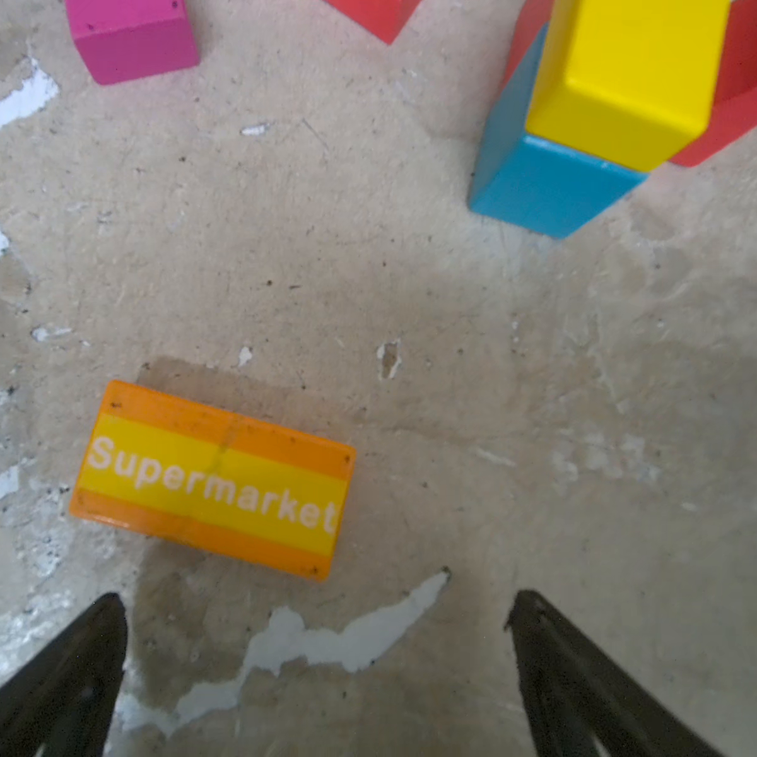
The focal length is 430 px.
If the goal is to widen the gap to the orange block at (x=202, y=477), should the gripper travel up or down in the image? down
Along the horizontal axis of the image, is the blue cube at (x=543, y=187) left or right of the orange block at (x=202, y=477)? right
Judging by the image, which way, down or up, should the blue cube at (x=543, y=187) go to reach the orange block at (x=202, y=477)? down
